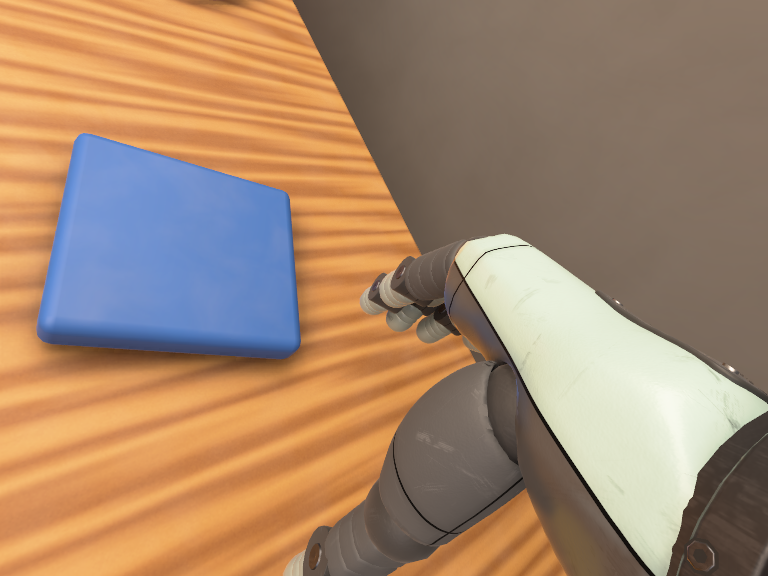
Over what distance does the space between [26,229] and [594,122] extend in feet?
3.393

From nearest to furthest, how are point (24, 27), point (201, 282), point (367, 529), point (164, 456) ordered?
point (367, 529)
point (164, 456)
point (201, 282)
point (24, 27)

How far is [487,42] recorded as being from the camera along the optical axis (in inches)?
45.13

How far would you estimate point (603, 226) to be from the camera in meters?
1.019

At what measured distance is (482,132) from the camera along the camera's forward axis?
1.195m

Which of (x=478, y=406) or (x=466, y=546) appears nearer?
(x=478, y=406)

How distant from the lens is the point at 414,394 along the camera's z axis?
493 mm

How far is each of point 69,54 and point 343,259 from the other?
1.085ft

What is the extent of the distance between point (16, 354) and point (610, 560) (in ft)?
1.206

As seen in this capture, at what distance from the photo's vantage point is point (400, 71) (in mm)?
1356

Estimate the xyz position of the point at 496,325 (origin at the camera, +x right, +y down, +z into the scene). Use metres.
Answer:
(0.026, 0.009, 0.106)

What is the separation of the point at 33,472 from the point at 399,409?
301 millimetres

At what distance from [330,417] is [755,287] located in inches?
34.02

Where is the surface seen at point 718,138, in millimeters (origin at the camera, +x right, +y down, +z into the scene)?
(627, -280, 851)

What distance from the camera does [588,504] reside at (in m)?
0.069

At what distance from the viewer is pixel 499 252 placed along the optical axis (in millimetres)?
125

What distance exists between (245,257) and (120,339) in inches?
4.80

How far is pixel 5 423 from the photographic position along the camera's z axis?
11.24 inches

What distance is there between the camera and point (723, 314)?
887 millimetres

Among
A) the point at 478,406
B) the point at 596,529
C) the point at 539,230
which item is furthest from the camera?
the point at 539,230

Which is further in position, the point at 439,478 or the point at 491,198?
the point at 491,198

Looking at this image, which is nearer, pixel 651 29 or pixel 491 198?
pixel 651 29

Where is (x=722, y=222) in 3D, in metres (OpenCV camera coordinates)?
(0.646, -0.125, 0.866)
